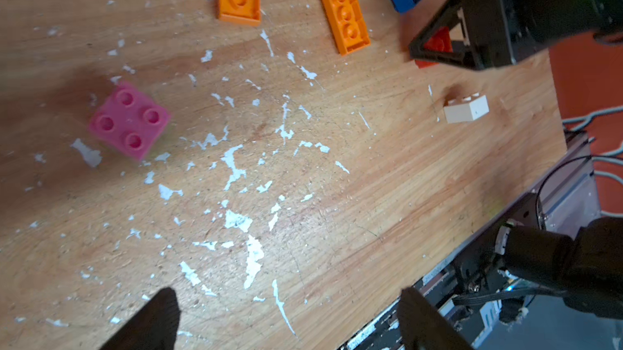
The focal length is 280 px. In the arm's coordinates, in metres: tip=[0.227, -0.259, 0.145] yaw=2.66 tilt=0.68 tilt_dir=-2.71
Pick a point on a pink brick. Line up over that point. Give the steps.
Pink brick: pixel (129, 120)
Going straight down, the gripper lands at: (212, 224)
Error right in the picture ≈ -0.054 m
Error up in the picture ≈ 0.067 m
Picture right, in the arm's axes = (cos(yaw), sin(yaw)) = (cos(2.66), sin(2.66)) = (-0.886, 0.463)
Picture up, in the arm's axes = (-sin(yaw), cos(yaw)) = (-0.463, -0.886)
Move = error right × picture right + error up × picture up = -0.054 × (-0.886, 0.463) + 0.067 × (-0.463, -0.886) = (0.017, -0.084) m
Goal = tip + move = (0.227, -0.259) + (0.017, -0.084) = (0.244, -0.343) m
Distance to move = √(0.017² + (-0.084)²) = 0.086 m
Lined up before moving (within 0.02 m)? 0.086 ≥ 0.02, so no
